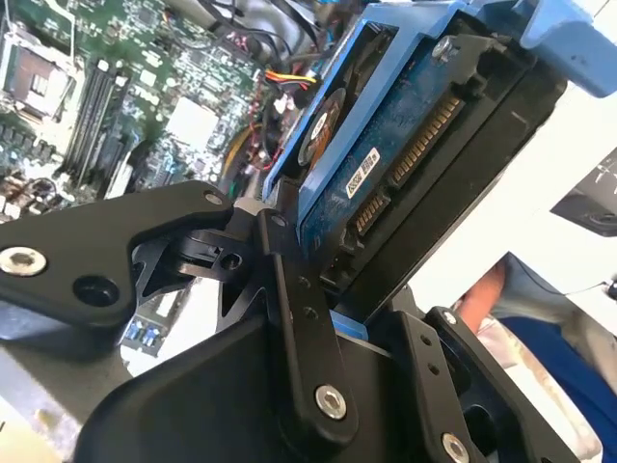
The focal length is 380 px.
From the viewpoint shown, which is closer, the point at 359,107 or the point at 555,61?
the point at 555,61

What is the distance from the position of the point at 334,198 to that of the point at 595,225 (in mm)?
569

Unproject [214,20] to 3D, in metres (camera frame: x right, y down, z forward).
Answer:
(-0.093, -0.211, 0.384)

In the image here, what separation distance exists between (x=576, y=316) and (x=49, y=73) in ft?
4.124

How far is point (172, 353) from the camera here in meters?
0.402

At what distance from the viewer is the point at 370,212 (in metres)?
0.106

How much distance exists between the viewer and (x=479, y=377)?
0.332ft

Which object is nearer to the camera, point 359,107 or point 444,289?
point 359,107

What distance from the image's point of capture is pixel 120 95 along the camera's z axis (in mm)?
414

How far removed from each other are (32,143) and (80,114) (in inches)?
2.89

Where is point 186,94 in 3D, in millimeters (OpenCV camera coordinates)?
(-131, -148, 415)

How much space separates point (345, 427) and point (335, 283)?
5.3 centimetres

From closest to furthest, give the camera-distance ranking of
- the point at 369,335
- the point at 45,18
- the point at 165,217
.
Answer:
the point at 165,217
the point at 369,335
the point at 45,18

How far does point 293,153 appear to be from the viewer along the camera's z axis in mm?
181

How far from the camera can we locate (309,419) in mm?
61

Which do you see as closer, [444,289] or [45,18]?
[45,18]

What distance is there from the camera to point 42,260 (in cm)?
6.6

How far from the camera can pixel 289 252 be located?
0.336 feet

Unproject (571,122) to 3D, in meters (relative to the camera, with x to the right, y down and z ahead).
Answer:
(0.319, -0.129, 0.456)

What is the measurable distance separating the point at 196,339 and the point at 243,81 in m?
0.277

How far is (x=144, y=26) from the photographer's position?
1.254 ft

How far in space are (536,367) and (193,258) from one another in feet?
2.992

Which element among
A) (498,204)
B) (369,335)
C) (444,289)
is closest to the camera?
(369,335)
